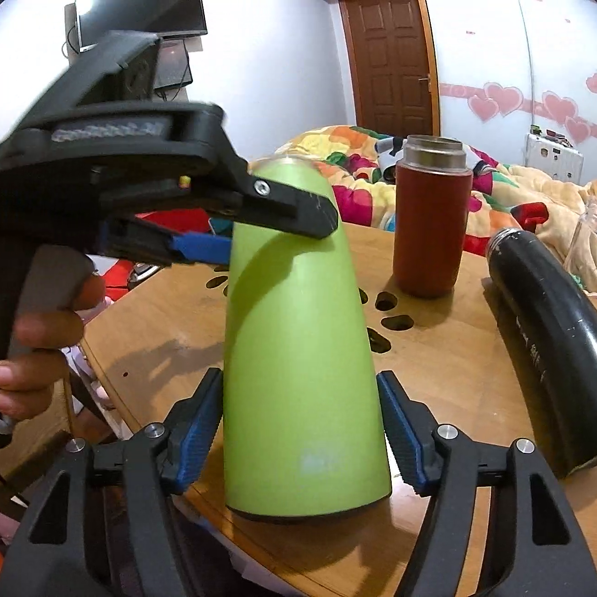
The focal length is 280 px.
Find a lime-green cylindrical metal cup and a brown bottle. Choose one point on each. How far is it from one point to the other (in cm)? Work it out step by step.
Lime-green cylindrical metal cup: pixel (305, 442), depth ≈ 7.7 cm
Brown bottle: pixel (432, 175), depth ≈ 16.2 cm
Offset across the image ≈ 15.6 cm
Depth offset = 16.2 - 7.7 = 8.5 cm
Distance = √(offset across the image² + depth offset²) = √(15.6² + 8.5²) = 17.8 cm
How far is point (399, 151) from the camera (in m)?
0.705
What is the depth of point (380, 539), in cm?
9.7
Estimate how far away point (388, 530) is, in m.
0.100
